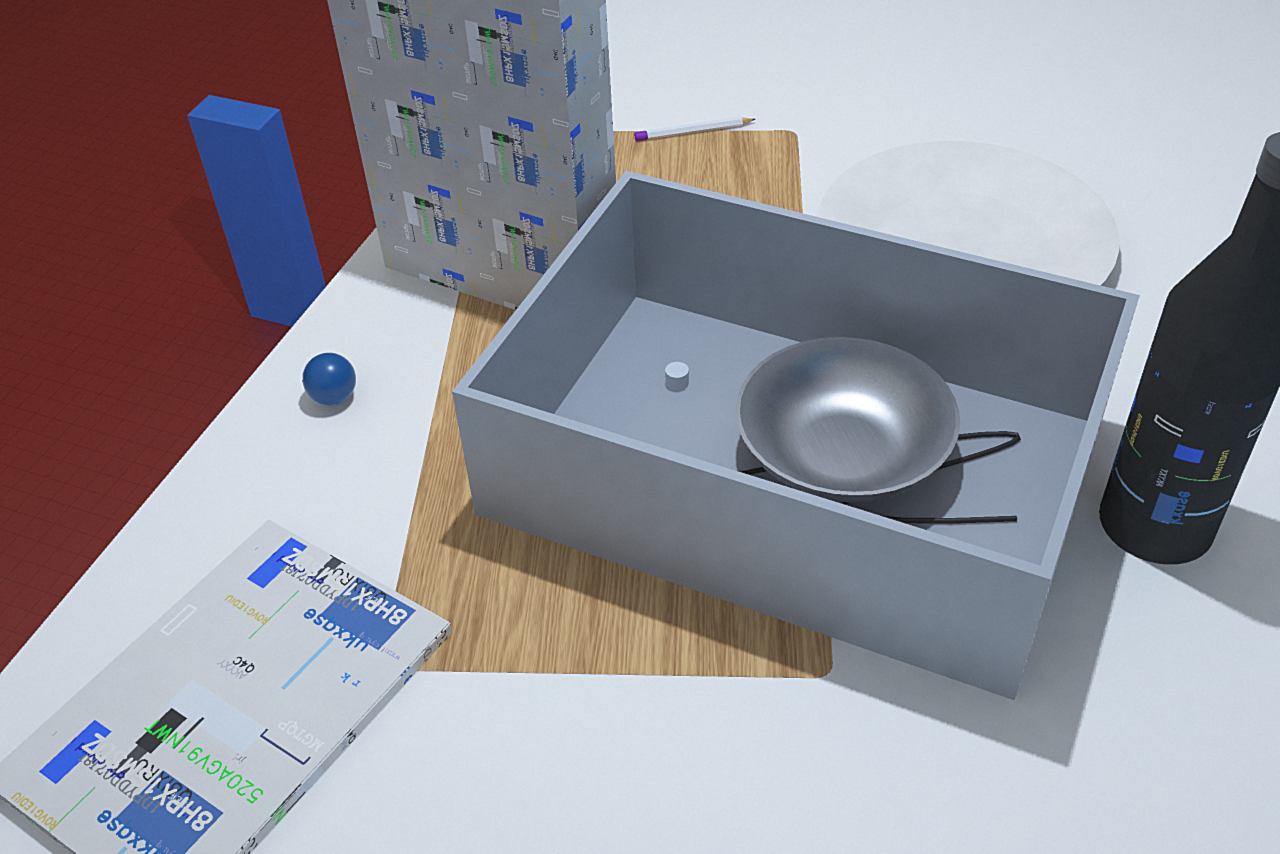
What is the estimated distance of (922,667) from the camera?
840mm

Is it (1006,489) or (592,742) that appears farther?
(1006,489)

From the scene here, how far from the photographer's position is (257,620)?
34.31 inches

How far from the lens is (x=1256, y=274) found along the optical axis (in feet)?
2.429

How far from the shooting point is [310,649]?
85.4cm

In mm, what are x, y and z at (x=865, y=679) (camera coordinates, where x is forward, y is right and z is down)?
(837, 140, 157)

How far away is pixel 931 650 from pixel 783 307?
1.042 ft

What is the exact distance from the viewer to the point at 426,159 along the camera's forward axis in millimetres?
1024

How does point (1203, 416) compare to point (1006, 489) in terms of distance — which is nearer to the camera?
point (1203, 416)

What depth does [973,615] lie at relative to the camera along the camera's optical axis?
2.576ft

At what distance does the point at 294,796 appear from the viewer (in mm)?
786

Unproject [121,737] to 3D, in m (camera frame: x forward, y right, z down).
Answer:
(0.814, -0.314, 0.188)

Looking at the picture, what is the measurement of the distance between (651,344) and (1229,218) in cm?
51.4

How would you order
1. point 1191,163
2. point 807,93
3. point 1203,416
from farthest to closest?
point 807,93, point 1191,163, point 1203,416

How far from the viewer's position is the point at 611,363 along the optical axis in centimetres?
104.1

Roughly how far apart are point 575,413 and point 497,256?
0.493ft

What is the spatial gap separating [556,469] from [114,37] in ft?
9.260
